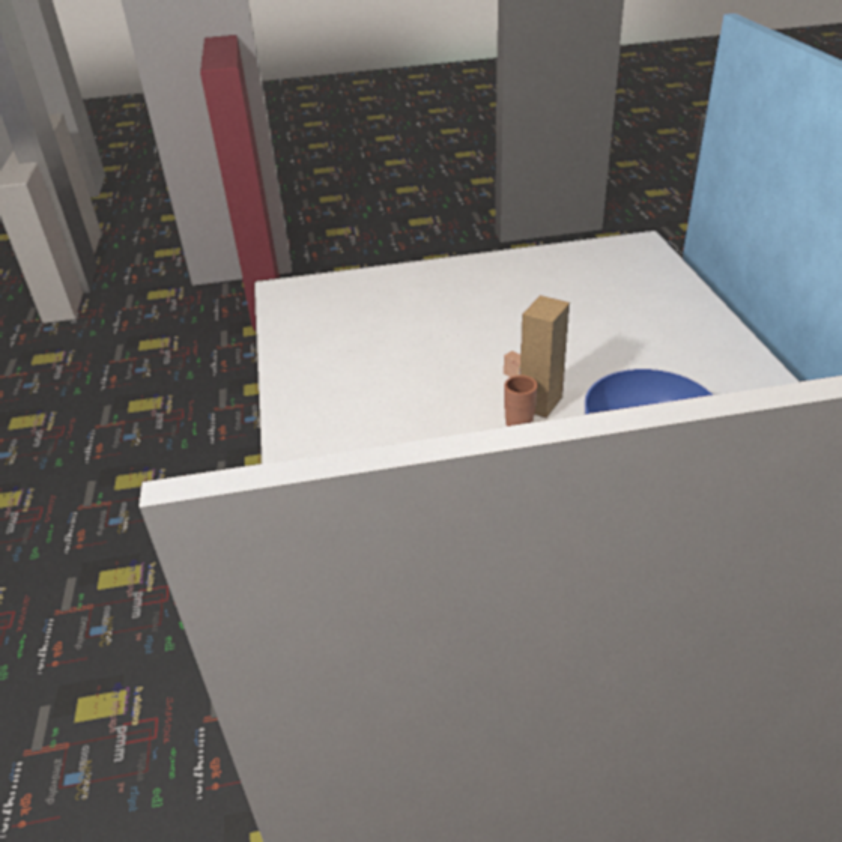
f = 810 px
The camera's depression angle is 38°.
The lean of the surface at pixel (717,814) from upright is 0°.
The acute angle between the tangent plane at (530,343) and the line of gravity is 0°.
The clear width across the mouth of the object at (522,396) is 4.0cm.
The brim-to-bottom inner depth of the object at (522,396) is 6.2cm.
